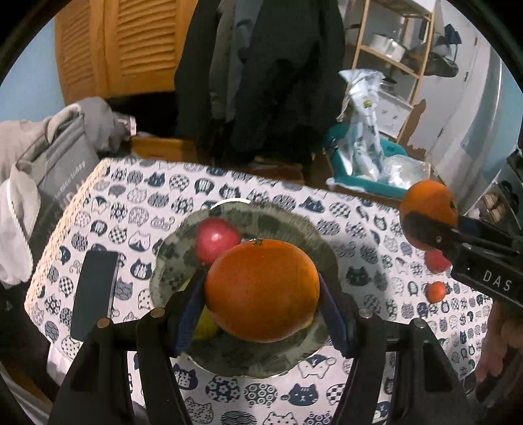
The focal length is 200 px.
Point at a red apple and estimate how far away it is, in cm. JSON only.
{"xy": [216, 236], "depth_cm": 24.1}
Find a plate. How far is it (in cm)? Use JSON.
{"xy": [226, 356], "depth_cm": 20.8}
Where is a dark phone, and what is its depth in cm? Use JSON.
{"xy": [95, 288], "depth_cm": 21.6}
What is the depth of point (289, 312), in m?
0.084
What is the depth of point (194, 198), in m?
0.346
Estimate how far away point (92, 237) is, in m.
0.268
